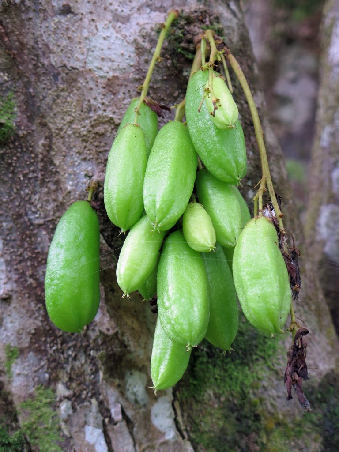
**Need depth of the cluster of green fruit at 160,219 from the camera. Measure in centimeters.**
28.6cm from the camera.

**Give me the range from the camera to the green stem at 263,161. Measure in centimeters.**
31.0cm, roughly.

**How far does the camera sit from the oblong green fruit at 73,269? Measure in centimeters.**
31.8cm, roughly.

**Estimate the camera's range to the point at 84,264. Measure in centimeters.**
It's roughly 32.2cm from the lens.

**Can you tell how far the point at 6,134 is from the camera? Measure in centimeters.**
I'd estimate 35.7cm.

